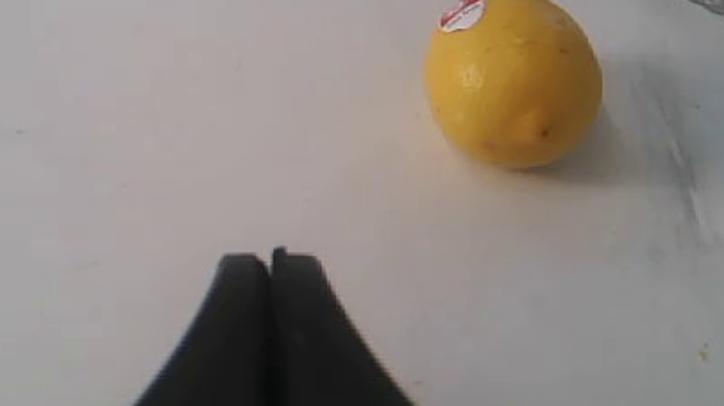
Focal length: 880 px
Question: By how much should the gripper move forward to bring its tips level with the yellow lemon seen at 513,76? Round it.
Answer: About 0.15 metres along the axis.

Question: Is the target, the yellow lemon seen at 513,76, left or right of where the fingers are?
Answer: Right, judging by the image.

